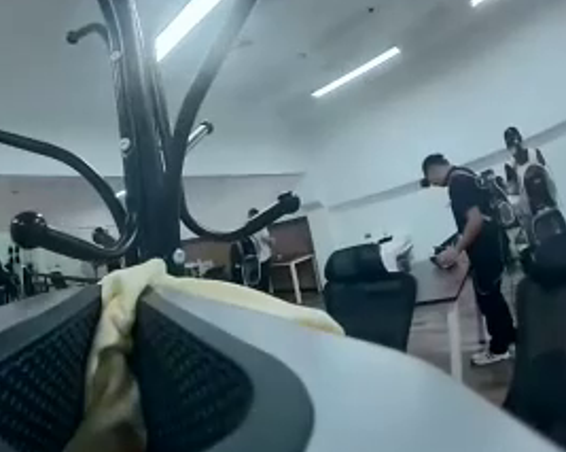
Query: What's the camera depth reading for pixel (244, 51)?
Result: 345 cm
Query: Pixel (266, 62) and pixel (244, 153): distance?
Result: 131 cm
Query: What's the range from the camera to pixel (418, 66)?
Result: 419 cm
